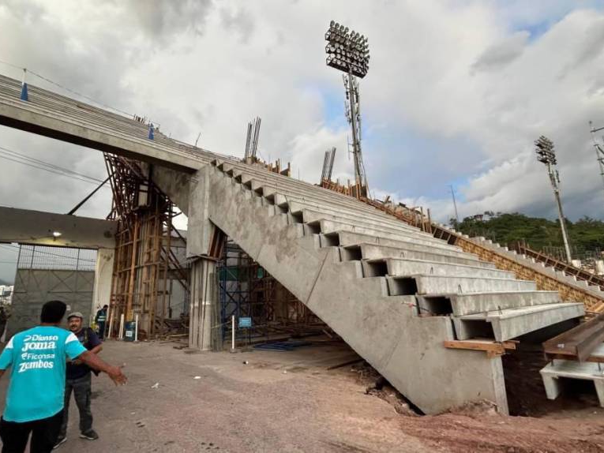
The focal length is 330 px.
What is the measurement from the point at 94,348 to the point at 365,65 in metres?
26.7

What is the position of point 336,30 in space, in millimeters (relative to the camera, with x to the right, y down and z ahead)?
(2538, -14329, 24116)

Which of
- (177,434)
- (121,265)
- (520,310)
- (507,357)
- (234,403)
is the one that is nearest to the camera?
(177,434)

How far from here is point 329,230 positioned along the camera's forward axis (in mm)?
6485

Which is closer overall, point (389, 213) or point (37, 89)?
point (37, 89)

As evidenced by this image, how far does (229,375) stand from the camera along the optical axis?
634 cm

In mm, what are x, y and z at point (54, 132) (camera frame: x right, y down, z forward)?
(-6452, -2459, 8657)

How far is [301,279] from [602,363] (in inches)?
182

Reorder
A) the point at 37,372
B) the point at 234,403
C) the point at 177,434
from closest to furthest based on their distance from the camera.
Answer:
the point at 37,372 → the point at 177,434 → the point at 234,403

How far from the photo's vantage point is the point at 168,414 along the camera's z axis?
4134mm

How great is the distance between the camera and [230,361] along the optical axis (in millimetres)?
7810

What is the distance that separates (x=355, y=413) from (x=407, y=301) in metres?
1.66

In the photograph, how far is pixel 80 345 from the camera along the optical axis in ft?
8.45

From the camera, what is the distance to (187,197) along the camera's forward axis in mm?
11673

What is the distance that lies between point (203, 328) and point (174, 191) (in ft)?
17.7

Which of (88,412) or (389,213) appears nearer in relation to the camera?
(88,412)

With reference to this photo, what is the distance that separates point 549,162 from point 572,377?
1357 inches

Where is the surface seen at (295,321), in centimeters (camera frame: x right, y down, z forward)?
(-34, 507, 1758)

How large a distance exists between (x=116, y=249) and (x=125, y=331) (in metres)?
4.66

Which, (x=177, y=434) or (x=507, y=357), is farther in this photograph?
(x=507, y=357)

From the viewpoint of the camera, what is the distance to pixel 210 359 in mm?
8200

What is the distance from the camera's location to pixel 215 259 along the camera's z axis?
10.2 m

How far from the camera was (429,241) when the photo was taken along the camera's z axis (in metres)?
9.74
